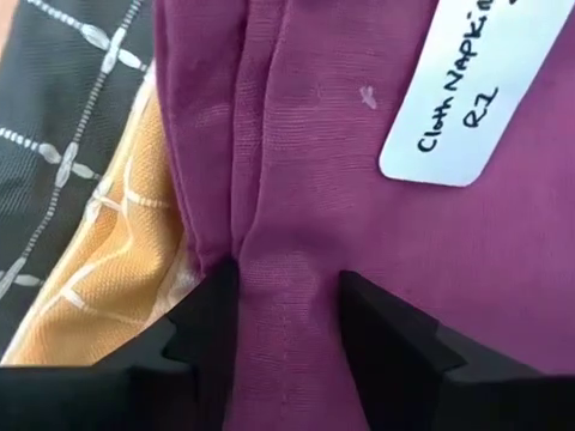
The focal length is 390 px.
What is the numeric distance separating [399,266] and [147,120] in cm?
8.3

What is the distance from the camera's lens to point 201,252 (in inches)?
4.08

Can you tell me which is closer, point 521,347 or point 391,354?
point 391,354

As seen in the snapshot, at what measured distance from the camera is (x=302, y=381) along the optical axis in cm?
10.4

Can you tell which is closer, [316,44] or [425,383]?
[425,383]

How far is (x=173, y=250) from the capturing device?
10.5 cm

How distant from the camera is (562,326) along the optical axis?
134 mm

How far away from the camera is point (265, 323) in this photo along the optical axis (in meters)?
0.10

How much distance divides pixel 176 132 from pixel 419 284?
83 millimetres

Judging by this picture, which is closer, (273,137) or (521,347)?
(273,137)

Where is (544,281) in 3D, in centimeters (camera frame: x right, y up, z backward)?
(8.2, -2.1, -13.1)

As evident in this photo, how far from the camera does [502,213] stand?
12.7 centimetres

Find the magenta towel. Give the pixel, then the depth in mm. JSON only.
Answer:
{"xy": [279, 259], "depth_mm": 104}

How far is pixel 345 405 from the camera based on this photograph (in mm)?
107

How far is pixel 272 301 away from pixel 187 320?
3.5 centimetres

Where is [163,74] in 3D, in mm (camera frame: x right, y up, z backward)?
(-31, 35, -95)

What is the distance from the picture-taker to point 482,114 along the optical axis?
11.1 centimetres

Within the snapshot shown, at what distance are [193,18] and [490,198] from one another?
0.10 metres
